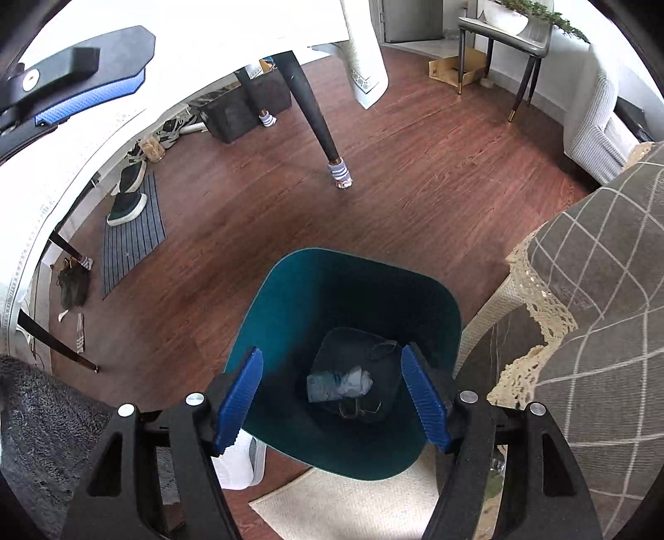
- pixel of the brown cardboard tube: not in this picture
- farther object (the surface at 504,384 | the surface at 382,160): surface at 382,160
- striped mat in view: 1
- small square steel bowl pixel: not visible
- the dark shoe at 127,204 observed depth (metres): 0.820
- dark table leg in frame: 1
